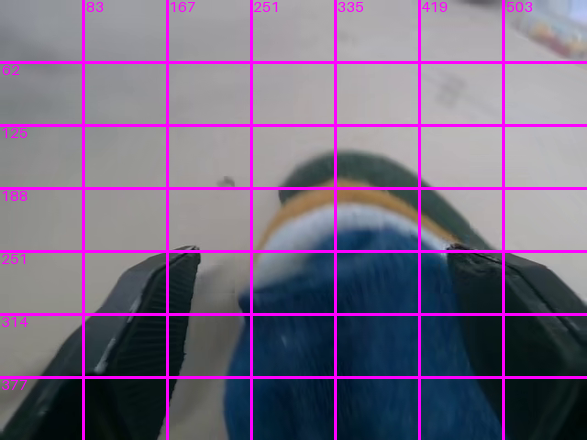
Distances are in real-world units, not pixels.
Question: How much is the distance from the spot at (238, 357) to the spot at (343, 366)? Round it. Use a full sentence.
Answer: A straight line from the spot at (238, 357) to the spot at (343, 366) would be 0.03 m long.

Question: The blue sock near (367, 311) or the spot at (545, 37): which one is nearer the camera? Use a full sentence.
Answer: Comparing the blue sock near (367, 311) and the spot at (545, 37), the smaller distance from the camera belongs to the blue sock near (367, 311).

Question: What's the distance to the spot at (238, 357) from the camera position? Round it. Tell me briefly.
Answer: The spot at (238, 357) sits 0.09 m from the camera.

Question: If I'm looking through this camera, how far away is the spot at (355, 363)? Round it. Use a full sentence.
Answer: The range from the camera to the spot at (355, 363) is 0.09 m.

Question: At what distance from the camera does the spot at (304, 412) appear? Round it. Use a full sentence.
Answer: The spot at (304, 412) appears at a camera distance of 0.09 m.

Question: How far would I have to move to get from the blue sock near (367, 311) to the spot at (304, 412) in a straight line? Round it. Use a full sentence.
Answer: Going straight from the blue sock near (367, 311) to the spot at (304, 412) covers 0.03 m.

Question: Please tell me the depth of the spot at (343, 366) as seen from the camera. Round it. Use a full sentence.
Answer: The camera sees the spot at (343, 366) at a depth of 0.09 m.

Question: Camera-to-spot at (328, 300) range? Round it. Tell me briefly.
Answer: The camera depth at the spot at (328, 300) is 0.10 m.

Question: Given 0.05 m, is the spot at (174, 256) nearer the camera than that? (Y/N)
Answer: N

